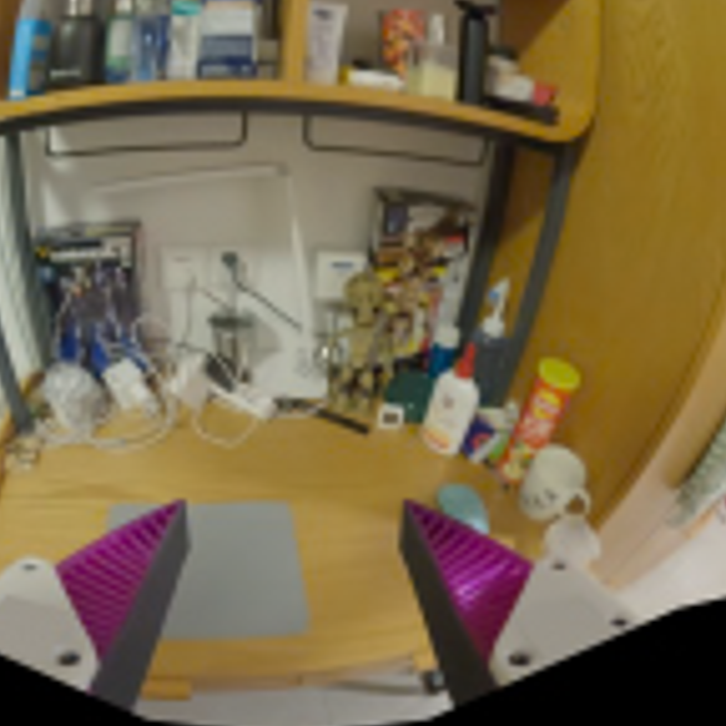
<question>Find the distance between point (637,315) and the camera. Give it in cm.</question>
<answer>51.8 centimetres</answer>
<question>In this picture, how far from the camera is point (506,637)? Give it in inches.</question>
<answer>3.1 inches</answer>
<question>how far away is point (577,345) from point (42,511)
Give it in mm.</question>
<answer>862 millimetres</answer>
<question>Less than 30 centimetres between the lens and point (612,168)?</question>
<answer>no</answer>
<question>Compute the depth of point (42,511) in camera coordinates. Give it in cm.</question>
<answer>49.8 centimetres</answer>
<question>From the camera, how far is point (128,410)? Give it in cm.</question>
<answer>71.3 centimetres</answer>
